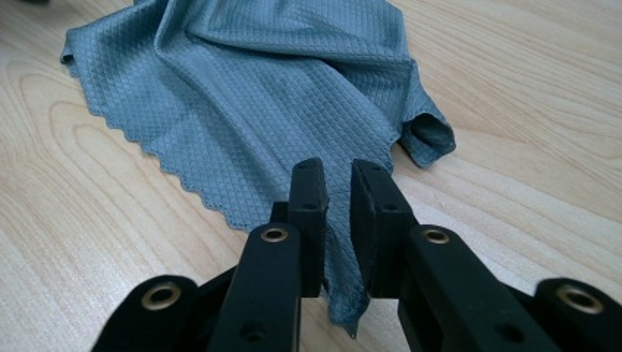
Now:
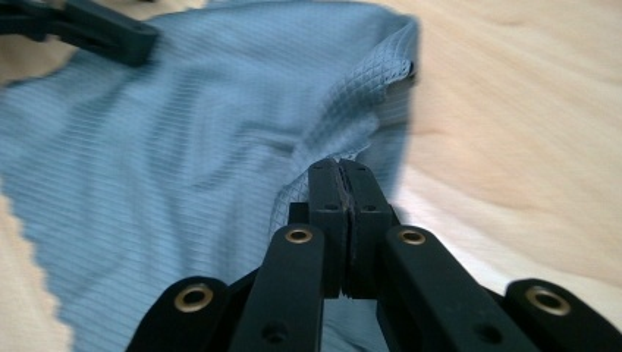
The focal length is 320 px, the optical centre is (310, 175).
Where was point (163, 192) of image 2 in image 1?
[92, 100]
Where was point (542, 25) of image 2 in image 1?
out of view
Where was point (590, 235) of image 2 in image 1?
[454, 99]
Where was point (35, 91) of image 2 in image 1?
out of view
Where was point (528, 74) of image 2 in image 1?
out of view
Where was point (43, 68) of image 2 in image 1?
out of view
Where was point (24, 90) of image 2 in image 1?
out of view
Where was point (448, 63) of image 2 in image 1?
out of view
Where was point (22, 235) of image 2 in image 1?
out of view
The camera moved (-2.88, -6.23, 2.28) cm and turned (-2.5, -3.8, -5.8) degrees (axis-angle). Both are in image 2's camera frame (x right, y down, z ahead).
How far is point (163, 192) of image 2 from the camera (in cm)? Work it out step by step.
In image 1: (92, 100)
Lens distortion: small
Without the rotation = (92, 100) rotated by (2.5, 3.8, 5.8) degrees = (128, 68)
Parallax in y = 68 − 192 = -124 px
Pixels from centre = 68 − 175 = -107 px
Depth = (focal length × move down − pixels from centre × move ahead) / parallax = (320 × (-6.23) − (-107) × 2.28) / (-124) = (-1993.6 − (-243.96)) / (-124) = -1749.64 / (-124) = 14.1 cm
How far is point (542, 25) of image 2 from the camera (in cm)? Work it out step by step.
In image 1: out of view, so can't triangulate
Depth by eye ≈ 18.6 cm
